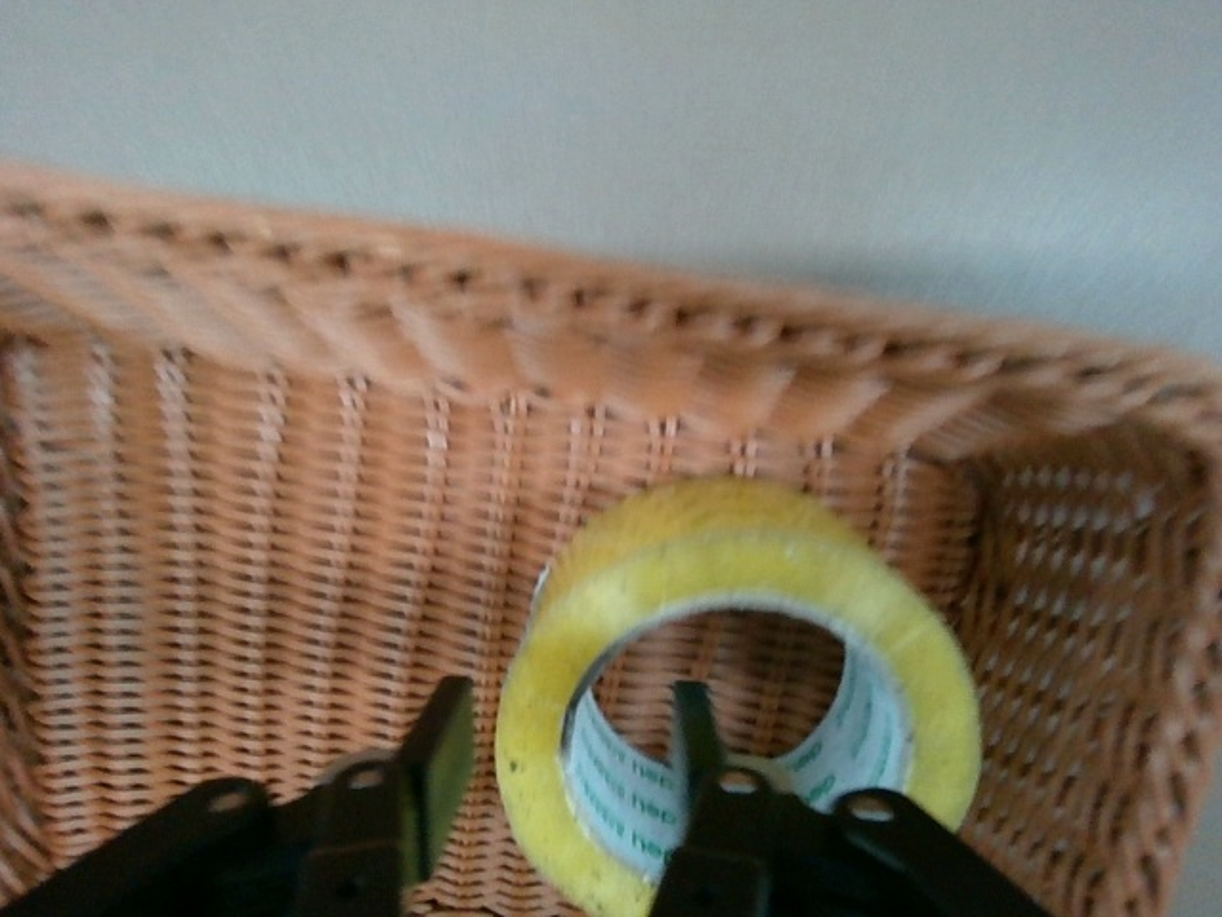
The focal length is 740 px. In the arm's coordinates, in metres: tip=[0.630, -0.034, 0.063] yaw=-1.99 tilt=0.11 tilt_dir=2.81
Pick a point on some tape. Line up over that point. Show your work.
Tape: pixel (596, 812)
Where the gripper would land: (572, 729)
Gap right in the image: about 0.005 m
Gap up in the image: about -0.028 m
Image right, in the arm's axes = (cos(yaw), sin(yaw)) = (cos(-1.99), sin(-1.99)) = (-0.407, -0.913)
Image up, in the arm's axes = (-sin(yaw), cos(yaw)) = (0.913, -0.407)
Move = gap right * image right + gap up * image up = 0.005 * (-0.407, -0.913) + (-0.028) * (0.913, -0.407) = (-0.028, 0.007) m
New position = tip + move = (0.630, -0.034) + (-0.028, 0.007) = (0.602, -0.027) m
Length of the move = sqrt((-0.028)^2 + 0.007^2) = 0.029 m
Already lined up (within 0.02 m)? 0.029 >= 0.02, so no
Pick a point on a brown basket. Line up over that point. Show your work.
Brown basket: pixel (308, 444)
Where the gripper would land: (572, 729)
Gap right in the image: about -0.074 m
Gap up in the image: about 0.060 m
Image right, in the arm's axes = (cos(yaw), sin(yaw)) = (cos(-1.99), sin(-1.99)) = (-0.407, -0.913)
Image up, in the arm's axes = (-sin(yaw), cos(yaw)) = (0.913, -0.407)
Move = gap right * image right + gap up * image up = -0.074 * (-0.407, -0.913) + 0.060 * (0.913, -0.407) = (0.085, 0.043) m
New position = tip + move = (0.630, -0.034) + (0.085, 0.043) = (0.715, 0.009) m
Length of the move = sqrt(0.085^2 + 0.043^2) = 0.095 m
Already lined up (within 0.02 m)? 0.095 >= 0.02, so no
